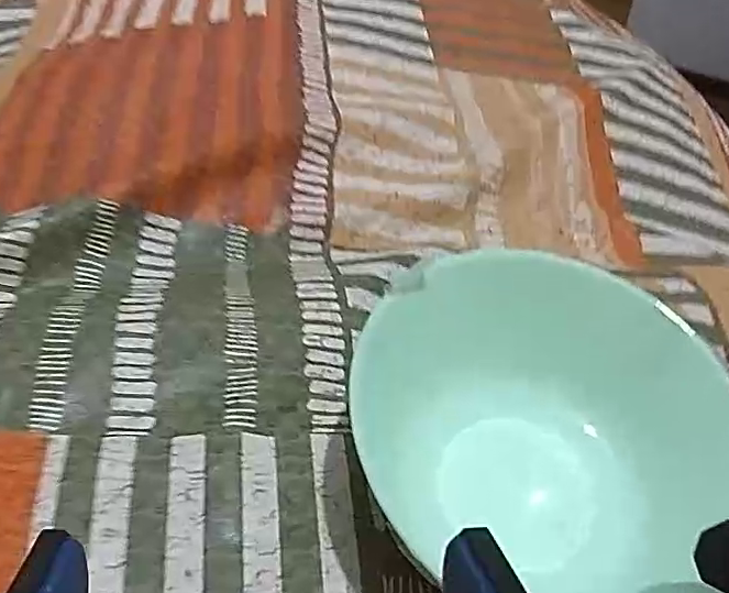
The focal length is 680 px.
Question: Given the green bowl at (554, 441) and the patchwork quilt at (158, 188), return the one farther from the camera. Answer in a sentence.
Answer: Out of the green bowl at (554, 441) and the patchwork quilt at (158, 188), the one further from the camera is the patchwork quilt.

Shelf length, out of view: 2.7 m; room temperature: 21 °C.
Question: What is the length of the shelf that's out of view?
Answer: 2.7 m

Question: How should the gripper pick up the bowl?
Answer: Grip it gently by the rim with one finger inside and one outside, and keep it level while lifting.

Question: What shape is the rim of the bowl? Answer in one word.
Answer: Round

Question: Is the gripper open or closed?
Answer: The gripper looks open, with its dark fingertips spread apart.

